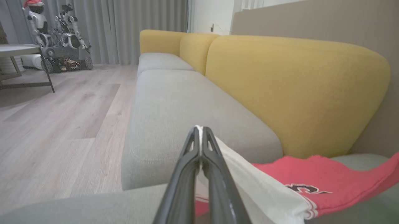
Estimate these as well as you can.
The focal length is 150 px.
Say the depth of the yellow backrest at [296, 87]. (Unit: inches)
21.5 in.
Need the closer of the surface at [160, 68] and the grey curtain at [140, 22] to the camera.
The surface at [160, 68].
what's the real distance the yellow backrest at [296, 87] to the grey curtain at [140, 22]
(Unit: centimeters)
323.8 cm.
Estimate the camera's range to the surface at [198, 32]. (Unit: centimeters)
242.8 cm.
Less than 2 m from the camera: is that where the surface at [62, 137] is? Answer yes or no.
Yes.
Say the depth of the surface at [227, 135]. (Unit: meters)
0.512 m.
